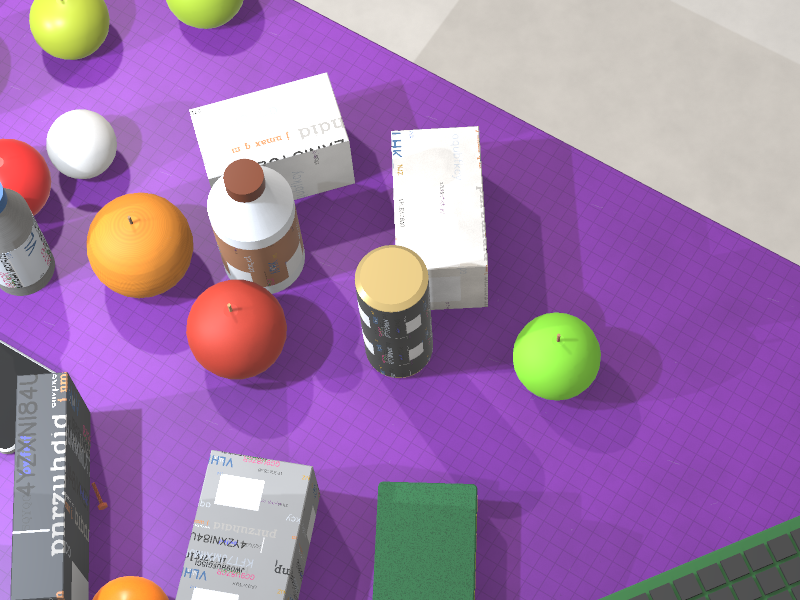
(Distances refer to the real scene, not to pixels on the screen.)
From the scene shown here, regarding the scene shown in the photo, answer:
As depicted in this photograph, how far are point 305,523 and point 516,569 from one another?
0.528 feet

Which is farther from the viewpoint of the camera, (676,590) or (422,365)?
(422,365)

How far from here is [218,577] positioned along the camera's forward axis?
1256 millimetres

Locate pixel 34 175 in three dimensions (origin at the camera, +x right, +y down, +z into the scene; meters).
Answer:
(-0.290, -0.099, 1.413)

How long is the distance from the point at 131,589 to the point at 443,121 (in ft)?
1.54

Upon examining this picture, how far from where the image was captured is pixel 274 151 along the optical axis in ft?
4.56

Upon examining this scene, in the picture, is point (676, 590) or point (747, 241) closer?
point (676, 590)

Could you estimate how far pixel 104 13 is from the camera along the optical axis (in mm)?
1488

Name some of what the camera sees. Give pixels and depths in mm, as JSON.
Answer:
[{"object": "ball", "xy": [81, 144], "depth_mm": 1423}, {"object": "bottle", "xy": [256, 225], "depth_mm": 1326}]

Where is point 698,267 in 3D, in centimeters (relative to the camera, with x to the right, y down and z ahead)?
(23.7, -2.6, 141.3)

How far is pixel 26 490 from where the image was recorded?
4.160 feet

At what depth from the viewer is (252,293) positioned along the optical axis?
4.421 ft

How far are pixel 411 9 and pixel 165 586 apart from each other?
1.20m

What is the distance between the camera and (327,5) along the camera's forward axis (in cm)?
235.9

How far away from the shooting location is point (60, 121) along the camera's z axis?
143.3 centimetres

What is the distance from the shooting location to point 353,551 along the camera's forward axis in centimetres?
132.8

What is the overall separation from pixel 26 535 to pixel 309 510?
8.02 inches
